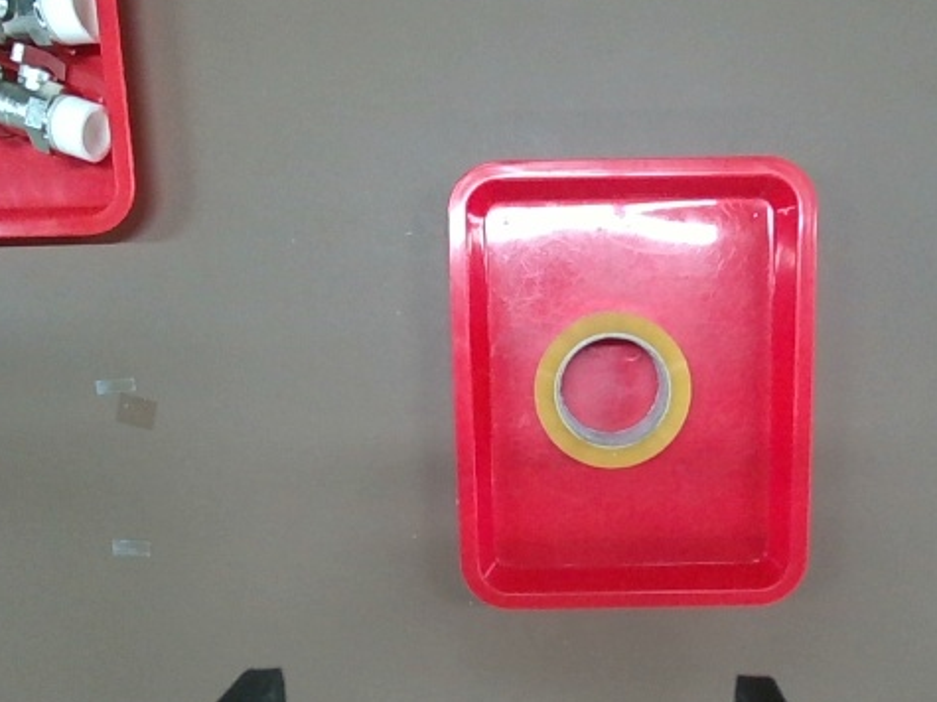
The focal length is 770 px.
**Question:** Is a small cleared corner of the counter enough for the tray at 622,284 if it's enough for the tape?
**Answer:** No.

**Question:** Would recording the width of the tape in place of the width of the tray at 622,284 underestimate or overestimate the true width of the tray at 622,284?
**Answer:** Underestimate.

